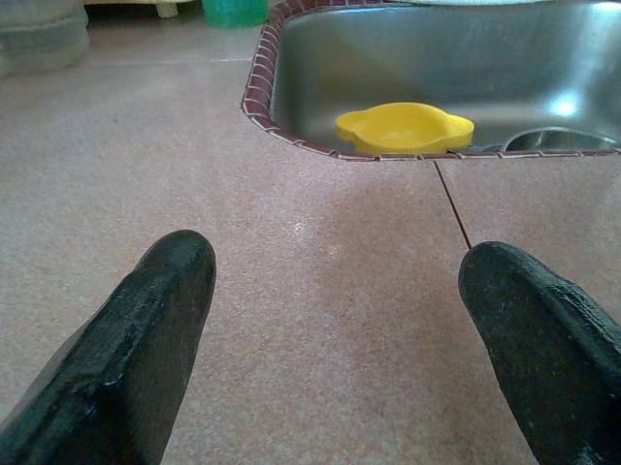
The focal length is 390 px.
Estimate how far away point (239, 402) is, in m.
0.108
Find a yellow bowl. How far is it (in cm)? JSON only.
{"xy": [410, 128], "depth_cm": 42.7}
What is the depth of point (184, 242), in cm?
9.0
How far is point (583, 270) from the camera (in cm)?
13.9
